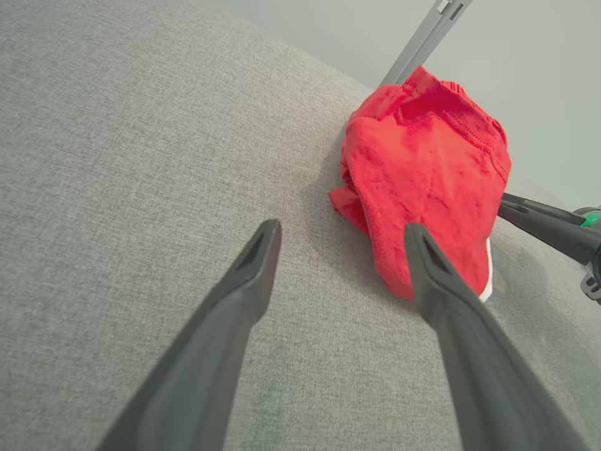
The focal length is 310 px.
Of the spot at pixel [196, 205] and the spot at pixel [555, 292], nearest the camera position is the spot at pixel [196, 205].
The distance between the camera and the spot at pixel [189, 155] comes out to 19.1 cm.
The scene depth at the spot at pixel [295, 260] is 18.4 cm.
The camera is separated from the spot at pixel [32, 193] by 14.4 cm.
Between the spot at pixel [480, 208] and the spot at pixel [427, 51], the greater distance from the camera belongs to the spot at pixel [427, 51].
